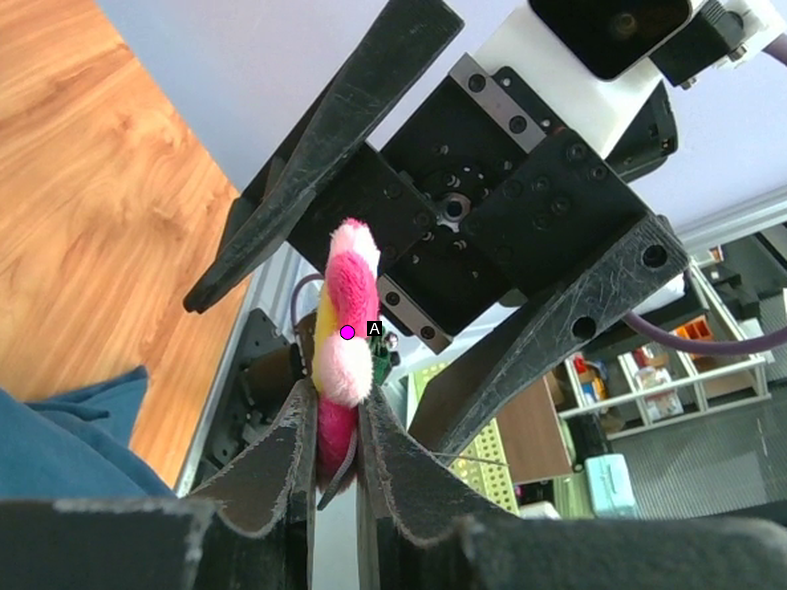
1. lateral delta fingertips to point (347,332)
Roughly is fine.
2 millimetres right
